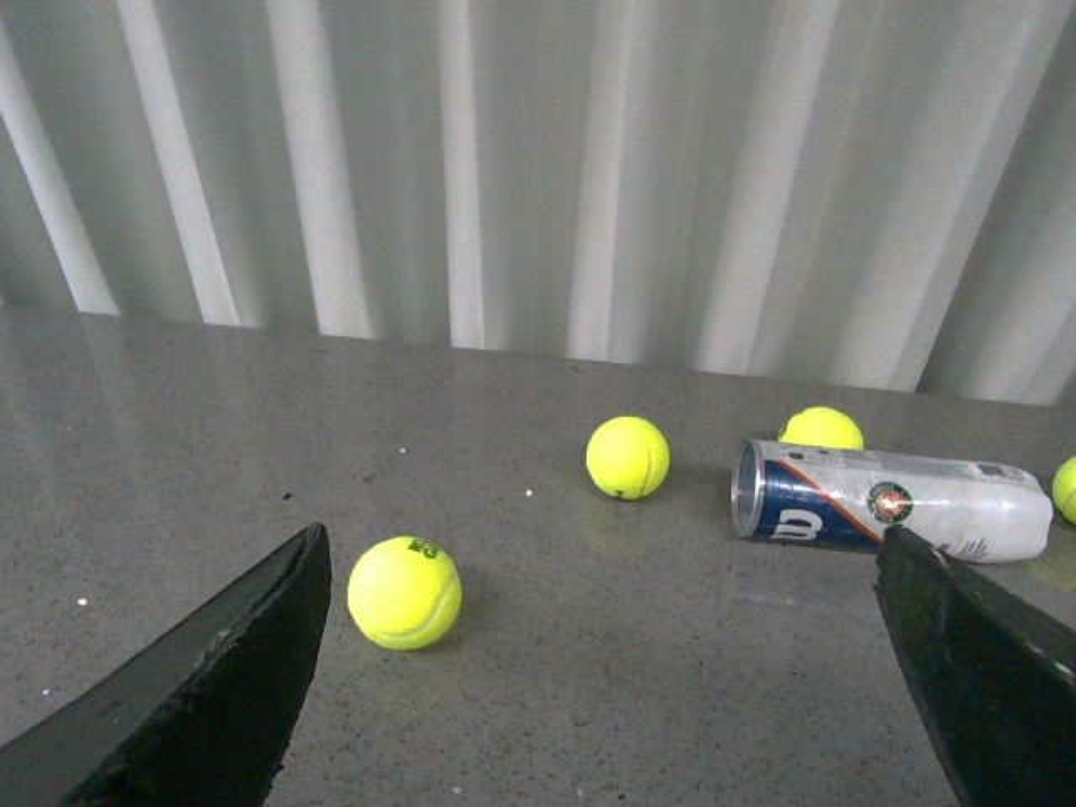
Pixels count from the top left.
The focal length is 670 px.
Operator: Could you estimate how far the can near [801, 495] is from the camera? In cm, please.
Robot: 47.3 centimetres
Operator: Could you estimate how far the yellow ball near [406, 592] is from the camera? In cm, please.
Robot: 37.6 centimetres
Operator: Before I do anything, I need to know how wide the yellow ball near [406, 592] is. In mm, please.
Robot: 64 millimetres
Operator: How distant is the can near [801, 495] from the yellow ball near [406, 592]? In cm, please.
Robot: 28.1 centimetres
